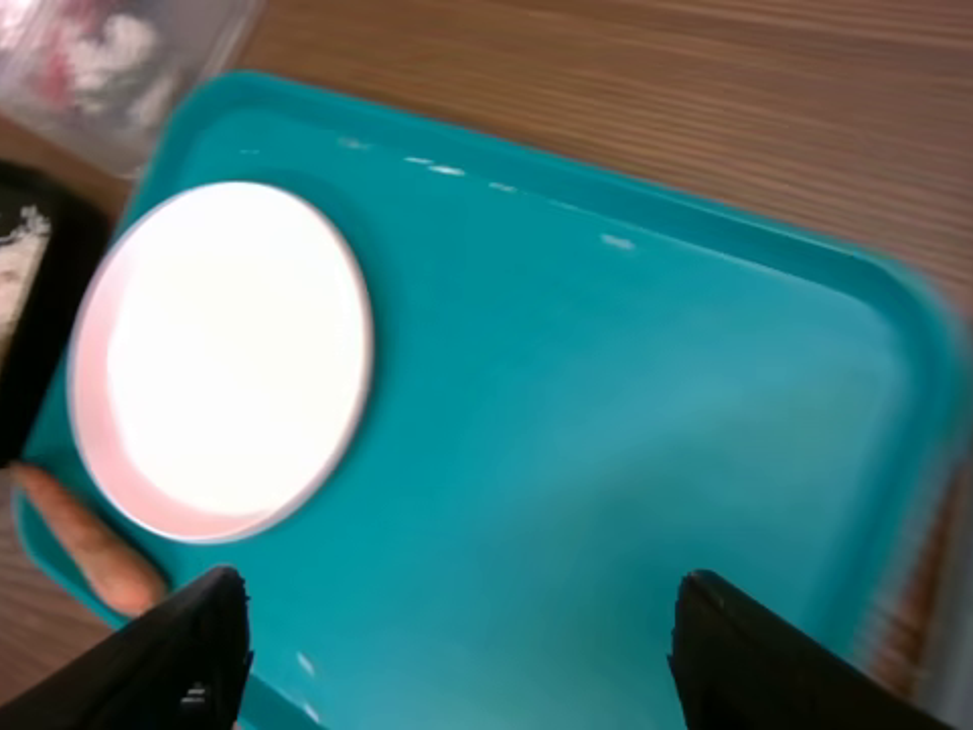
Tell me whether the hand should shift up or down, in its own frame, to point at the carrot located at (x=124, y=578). In the gripper's own frame, the vertical direction toward the carrot located at (x=124, y=578) is down.
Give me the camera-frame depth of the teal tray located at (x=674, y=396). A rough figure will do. Looking through the camera, the teal tray located at (x=674, y=396) is about 11 in away.
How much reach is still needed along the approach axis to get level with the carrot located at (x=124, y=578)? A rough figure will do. The forward offset of the carrot located at (x=124, y=578) from the gripper's fingertips along the approach axis is 7 in.
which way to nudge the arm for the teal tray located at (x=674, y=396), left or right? With respect to the fingers, the teal tray located at (x=674, y=396) is located on the right.
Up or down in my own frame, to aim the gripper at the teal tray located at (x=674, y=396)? For pointing at the teal tray located at (x=674, y=396), the required vertical shift in the gripper's frame is down.
